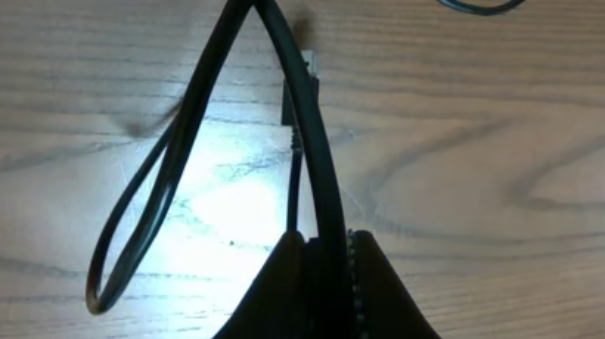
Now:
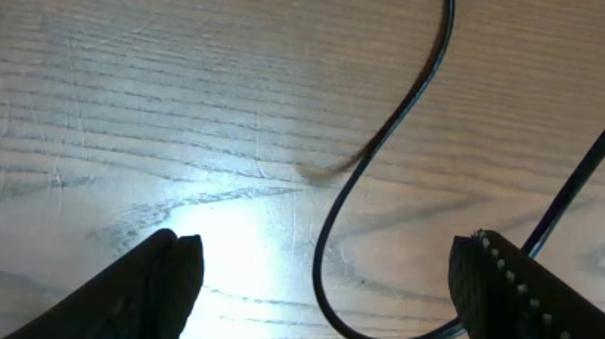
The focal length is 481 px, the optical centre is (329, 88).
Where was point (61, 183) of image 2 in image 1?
out of view
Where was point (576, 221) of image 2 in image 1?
[488, 147]
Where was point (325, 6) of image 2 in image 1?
out of view
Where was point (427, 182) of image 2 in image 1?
hidden
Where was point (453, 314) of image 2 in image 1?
hidden
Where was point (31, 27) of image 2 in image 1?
out of view
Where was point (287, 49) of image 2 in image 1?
out of view
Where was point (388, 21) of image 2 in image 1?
out of view
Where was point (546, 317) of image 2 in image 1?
on the gripper
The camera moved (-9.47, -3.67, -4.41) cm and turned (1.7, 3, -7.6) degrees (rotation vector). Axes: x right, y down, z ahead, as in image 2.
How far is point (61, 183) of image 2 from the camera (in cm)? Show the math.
Match in image 1: out of view, so can't triangulate
Depth by eye ≈ 23.2 cm
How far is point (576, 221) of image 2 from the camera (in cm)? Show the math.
Match in image 1: (488, 147)
Lens distortion: small
Corrected for the turn = (488, 147) rotated by (-1.7, -3, 7.6) degrees = (451, 179)
Parallax in x = 451 - 576 = -125 px
Pixels from centre = 451 - 329 = 122 px
Depth = (focal length · move right - pixels from centre · move ahead) / parallax = (481 · (-9.47) - 122 · (-4.41)) / (-125) = (-4555.07 - (-538.02)) / (-125) = -4017.05 / (-125) = 32.1 cm
